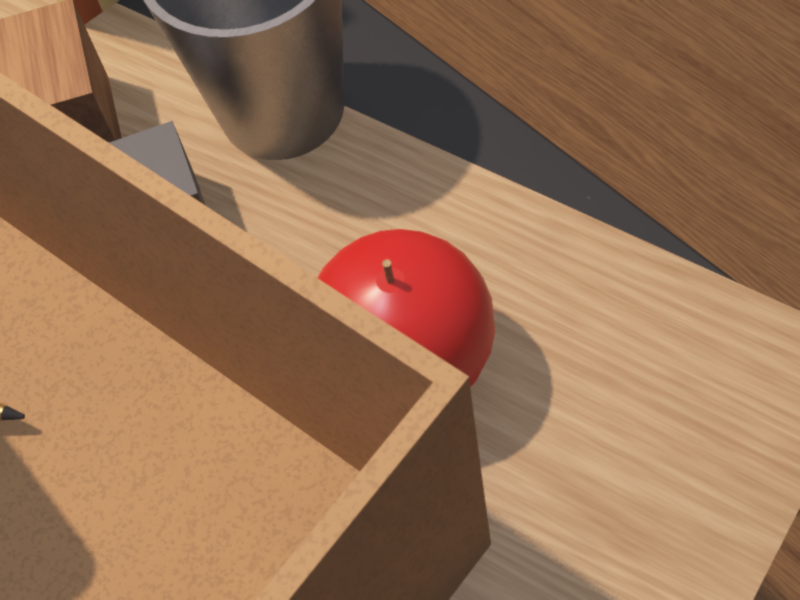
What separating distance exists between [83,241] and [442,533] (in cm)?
15.7

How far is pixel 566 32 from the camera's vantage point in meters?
1.430

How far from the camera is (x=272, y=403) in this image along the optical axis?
439mm

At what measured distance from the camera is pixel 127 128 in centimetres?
51.3

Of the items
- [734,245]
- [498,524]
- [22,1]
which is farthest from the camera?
[734,245]

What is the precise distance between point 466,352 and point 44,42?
0.636ft

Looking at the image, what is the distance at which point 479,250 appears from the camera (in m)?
0.471

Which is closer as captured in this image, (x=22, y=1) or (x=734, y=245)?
(x=22, y=1)

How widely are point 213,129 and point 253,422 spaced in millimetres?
124

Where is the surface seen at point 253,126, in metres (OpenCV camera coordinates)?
(-0.052, -0.061, 0.476)

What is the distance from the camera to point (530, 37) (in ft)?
4.698

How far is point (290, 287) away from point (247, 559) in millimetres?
125

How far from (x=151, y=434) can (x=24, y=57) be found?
0.142 m

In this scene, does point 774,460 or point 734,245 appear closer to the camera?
point 774,460

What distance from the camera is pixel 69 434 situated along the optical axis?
44.9 centimetres

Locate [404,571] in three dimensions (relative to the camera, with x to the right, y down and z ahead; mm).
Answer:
(1, 71, 356)

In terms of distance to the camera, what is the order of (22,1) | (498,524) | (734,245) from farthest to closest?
(734,245) → (22,1) → (498,524)

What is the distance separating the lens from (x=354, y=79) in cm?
51.5

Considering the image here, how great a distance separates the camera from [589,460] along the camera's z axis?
0.429m

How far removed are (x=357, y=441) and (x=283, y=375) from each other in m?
0.030

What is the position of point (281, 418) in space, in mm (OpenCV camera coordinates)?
(-39, 39, 444)

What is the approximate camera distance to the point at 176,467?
439 millimetres

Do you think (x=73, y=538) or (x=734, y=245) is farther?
(x=734, y=245)
